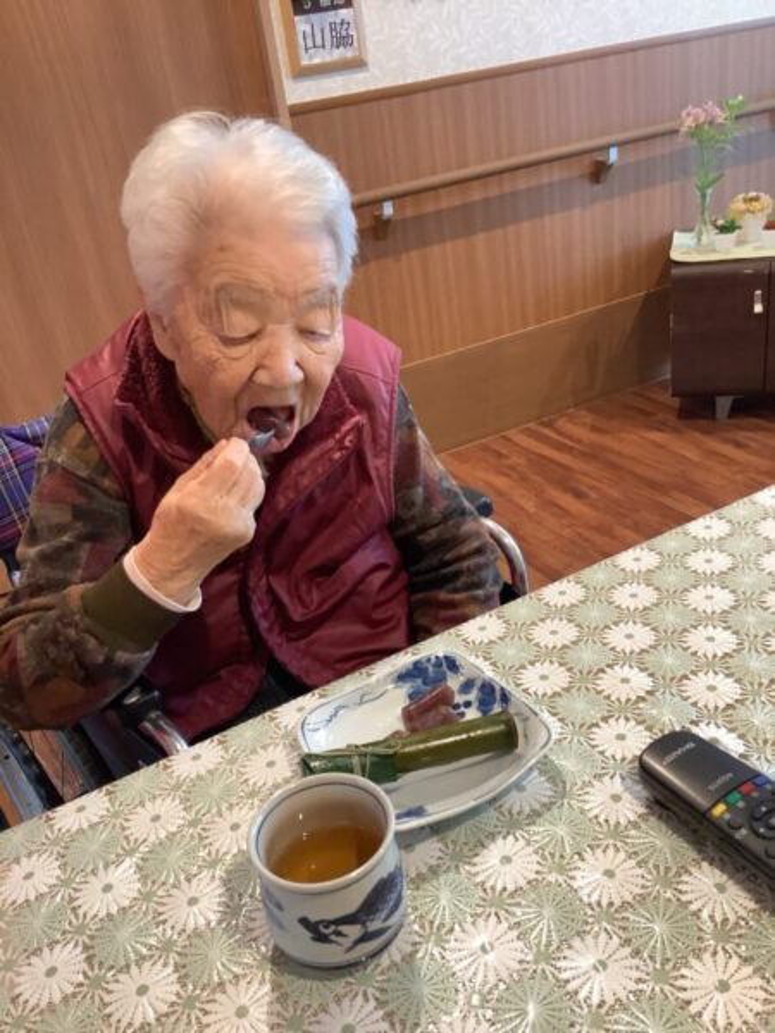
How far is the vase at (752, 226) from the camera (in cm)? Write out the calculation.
Opposite edges: (752, 214), (752, 243)
True size ≈ 8.1 cm
Size in the image = 243 − 214 = 29 px
Focal length ≈ 920 px
Depth = focal length × true size ÷ size in the image = 920 × 8.1 ÷ 29 = 257.0 cm
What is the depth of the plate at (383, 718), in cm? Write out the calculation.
Opposite edges: (363, 681), (500, 797)
True size ≈ 11.8 cm
Size in the image = √((500 − 363)² + (797 − 681)²) = 180 px
Depth = focal length × true size ÷ size in the image = 920 × 11.8 ÷ 180 = 60.3 cm
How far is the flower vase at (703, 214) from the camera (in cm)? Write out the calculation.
Opposite edges: (704, 188), (704, 248)
True size ≈ 17.0 cm
Size in the image = 248 − 188 = 60 px
Depth = focal length × true size ÷ size in the image = 920 × 17.0 ÷ 60 = 260.7 cm
